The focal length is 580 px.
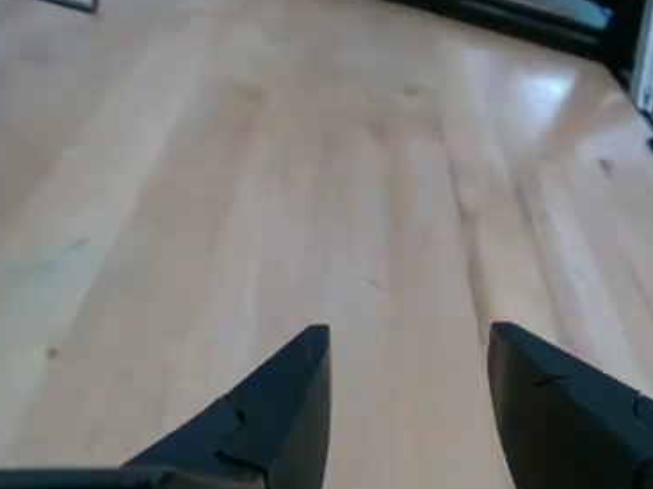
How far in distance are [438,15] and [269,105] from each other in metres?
0.351

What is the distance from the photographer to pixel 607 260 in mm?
377

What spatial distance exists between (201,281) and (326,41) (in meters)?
0.325

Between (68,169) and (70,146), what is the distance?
21 millimetres

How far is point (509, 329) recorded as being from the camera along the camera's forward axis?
0.101 m

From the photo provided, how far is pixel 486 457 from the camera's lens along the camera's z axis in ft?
0.822

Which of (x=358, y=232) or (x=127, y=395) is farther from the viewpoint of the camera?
(x=358, y=232)

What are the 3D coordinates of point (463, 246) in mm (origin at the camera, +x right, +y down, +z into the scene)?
(85, 1, 351)

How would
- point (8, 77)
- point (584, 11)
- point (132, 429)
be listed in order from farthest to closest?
point (584, 11)
point (8, 77)
point (132, 429)

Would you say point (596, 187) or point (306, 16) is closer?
point (596, 187)

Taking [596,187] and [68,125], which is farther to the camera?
[596,187]

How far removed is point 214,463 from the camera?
60 mm

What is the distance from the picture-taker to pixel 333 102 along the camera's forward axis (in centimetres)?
44.6

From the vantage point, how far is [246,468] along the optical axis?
0.192 feet

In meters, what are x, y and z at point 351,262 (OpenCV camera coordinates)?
(0.014, 0.010, 0.319)

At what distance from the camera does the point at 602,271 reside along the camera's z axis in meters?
0.367

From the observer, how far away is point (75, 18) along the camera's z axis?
0.443 meters

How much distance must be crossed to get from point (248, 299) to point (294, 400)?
8.35 inches

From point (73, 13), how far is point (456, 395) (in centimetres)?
40.1

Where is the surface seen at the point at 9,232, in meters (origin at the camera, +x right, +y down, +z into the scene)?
(-0.150, -0.006, 0.279)

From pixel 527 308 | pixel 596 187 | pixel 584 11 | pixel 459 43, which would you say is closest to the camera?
pixel 527 308

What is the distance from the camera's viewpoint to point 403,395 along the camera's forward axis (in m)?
0.264

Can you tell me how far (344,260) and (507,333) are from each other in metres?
0.223
